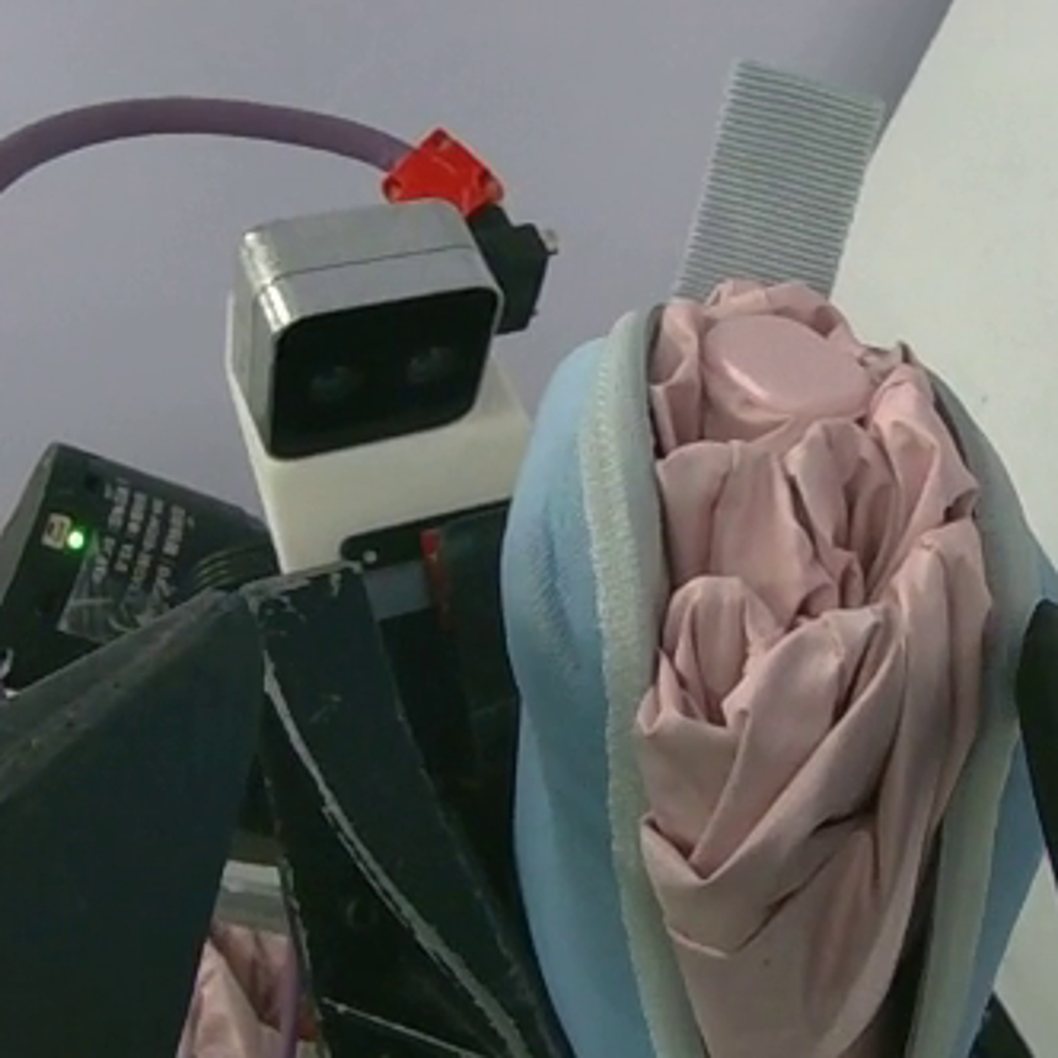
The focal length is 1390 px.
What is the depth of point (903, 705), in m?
0.139
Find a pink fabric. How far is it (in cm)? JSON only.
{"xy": [820, 642], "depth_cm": 13.4}
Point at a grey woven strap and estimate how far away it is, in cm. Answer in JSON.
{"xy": [791, 148], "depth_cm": 19.3}
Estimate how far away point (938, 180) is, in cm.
65.2
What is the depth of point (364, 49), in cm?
68.1
